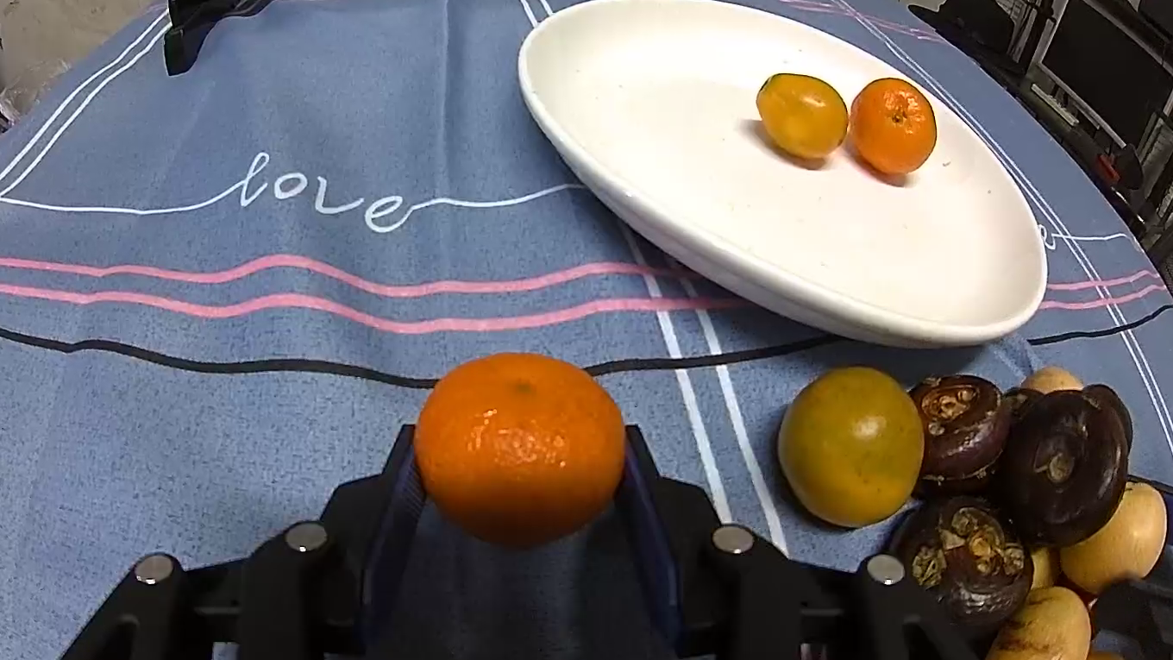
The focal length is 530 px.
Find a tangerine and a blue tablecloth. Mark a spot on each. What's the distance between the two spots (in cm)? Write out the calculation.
Tangerine: at (519, 448), depth ~ 9.4 cm
Blue tablecloth: at (172, 411), depth ~ 12.0 cm
Difference across the image ~ 9.4 cm
Depth difference = 12.0 - 9.4 = 2.6 cm
Total distance = sqrt(difference across the image**2 + depth difference**2) = sqrt(9.4**2 + 2.6**2) = 9.8 cm
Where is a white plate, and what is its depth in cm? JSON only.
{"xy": [689, 239], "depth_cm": 12.9}
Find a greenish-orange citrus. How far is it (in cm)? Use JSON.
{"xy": [851, 446], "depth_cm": 9.9}
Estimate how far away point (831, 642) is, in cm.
6.2
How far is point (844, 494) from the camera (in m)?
0.099
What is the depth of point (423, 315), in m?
0.149
